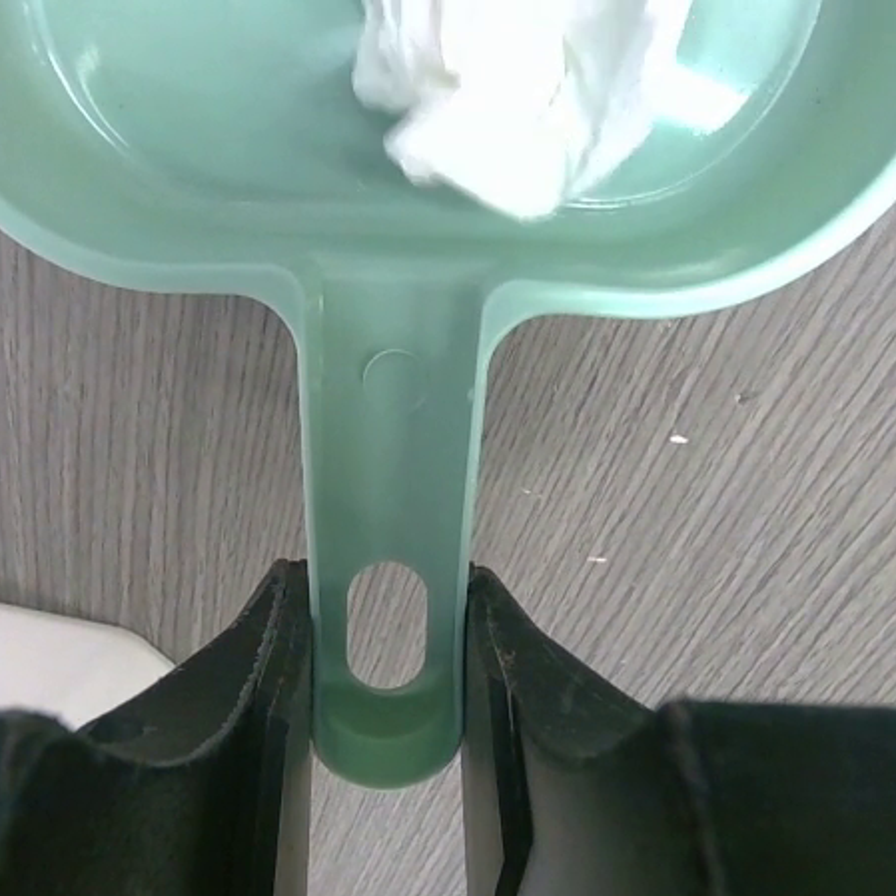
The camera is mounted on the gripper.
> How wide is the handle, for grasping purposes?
approx. 0.9 inches
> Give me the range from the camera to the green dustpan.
approx. 5.0 inches
